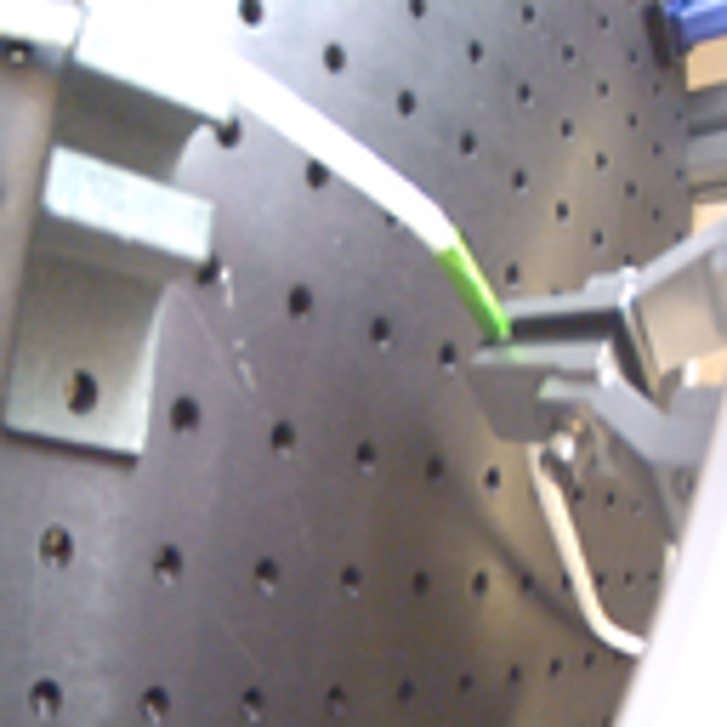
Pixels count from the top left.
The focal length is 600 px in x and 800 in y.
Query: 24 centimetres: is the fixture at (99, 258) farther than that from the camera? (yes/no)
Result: no
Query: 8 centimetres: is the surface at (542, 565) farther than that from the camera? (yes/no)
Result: yes
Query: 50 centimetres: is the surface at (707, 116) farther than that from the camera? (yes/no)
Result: no
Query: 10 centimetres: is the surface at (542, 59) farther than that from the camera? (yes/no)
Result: yes
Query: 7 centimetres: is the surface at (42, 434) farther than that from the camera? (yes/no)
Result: yes
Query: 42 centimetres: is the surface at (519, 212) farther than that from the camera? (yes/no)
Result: no
